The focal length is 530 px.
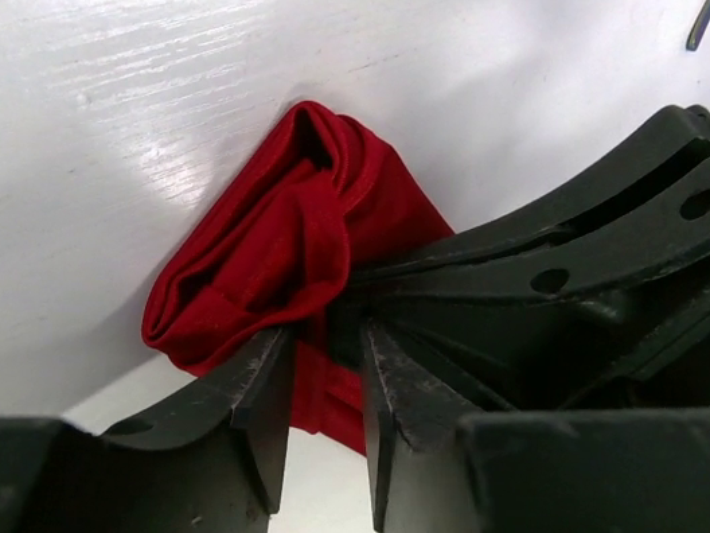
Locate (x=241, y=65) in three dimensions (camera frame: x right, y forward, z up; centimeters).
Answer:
(-2.9, 13.2, 5.1)

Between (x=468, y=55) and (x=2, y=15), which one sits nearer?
(x=2, y=15)

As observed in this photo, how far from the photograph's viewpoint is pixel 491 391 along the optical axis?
146mm

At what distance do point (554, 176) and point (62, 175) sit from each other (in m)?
0.211

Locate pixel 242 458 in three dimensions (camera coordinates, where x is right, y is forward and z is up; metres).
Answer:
(-0.017, 0.081, -0.030)

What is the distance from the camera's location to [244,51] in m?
0.131

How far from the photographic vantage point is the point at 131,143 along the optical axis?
0.122m

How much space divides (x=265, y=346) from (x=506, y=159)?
0.147m

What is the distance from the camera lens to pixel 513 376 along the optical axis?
147 millimetres

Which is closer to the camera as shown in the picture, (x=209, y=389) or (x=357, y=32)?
(x=209, y=389)

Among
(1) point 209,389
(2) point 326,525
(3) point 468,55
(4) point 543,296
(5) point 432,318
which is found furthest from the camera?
(2) point 326,525

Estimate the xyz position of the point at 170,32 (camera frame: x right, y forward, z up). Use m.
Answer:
(-0.042, 0.118, 0.053)

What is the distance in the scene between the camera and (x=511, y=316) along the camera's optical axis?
13.7 cm

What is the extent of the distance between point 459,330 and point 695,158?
0.070 metres

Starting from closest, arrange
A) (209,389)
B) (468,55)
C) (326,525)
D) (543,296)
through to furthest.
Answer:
(209,389), (543,296), (468,55), (326,525)

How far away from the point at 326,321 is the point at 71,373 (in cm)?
6.8

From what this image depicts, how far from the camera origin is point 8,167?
0.107 meters

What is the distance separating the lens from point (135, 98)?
0.118 meters

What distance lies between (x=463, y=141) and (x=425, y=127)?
0.022 meters

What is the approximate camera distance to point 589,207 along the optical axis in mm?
131

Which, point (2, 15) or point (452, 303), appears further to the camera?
point (452, 303)

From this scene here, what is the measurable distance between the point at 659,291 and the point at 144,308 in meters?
0.126

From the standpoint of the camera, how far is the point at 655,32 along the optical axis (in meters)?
0.261
